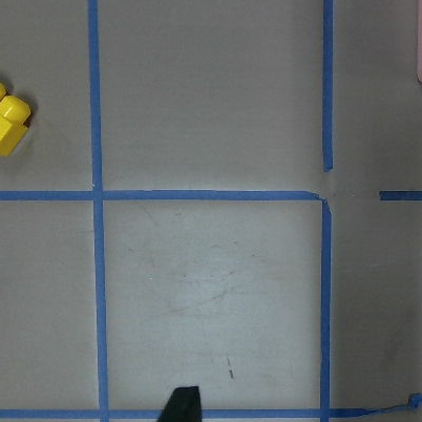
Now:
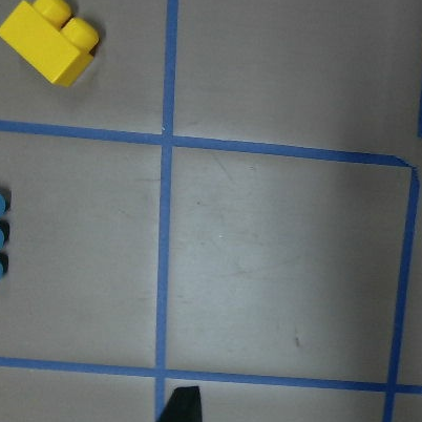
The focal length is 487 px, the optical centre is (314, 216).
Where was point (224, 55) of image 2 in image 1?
[142, 115]
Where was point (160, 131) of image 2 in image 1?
[90, 188]
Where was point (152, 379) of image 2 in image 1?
[97, 421]
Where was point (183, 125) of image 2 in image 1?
[111, 180]
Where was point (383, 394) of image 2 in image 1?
[317, 419]
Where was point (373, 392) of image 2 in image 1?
[307, 418]
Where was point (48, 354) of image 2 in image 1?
[0, 404]
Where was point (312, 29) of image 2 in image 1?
[218, 87]
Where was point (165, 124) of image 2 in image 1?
[95, 181]
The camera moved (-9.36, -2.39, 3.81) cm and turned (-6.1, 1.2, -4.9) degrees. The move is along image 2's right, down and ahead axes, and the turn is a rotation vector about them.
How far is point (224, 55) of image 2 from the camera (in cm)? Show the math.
Match in image 1: (142, 115)
Lens distortion: small
Without the rotation = (142, 115) rotated by (6.1, -1.2, 4.9) degrees = (137, 43)
Disparity in x = 137 − 224 = -87 px
Pixels from centre = 137 − 314 = -177 px
Depth = (focal length × move right − pixels from centre × move ahead) ÷ disparity = (487 × (-9.36) − (-177) × 3.81) ÷ (-87) = (-4558.32 − (-674.37)) ÷ (-87) = -3883.95 ÷ (-87) = 44.6 cm
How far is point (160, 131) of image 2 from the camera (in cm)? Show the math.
Match in image 1: (90, 188)
Lens distortion: small
Without the rotation = (90, 188) rotated by (6.1, -1.2, 4.9) degrees = (80, 115)
Disparity in x = 80 − 160 = -80 px
Pixels from centre = 80 − 314 = -234 px
Depth = (focal length × move right − pixels from centre × move ahead) ÷ disparity = (487 × (-9.36) − (-234) × 3.81) ÷ (-80) = (-4558.32 − (-891.54)) ÷ (-80) = -3666.78 ÷ (-80) = 45.8 cm
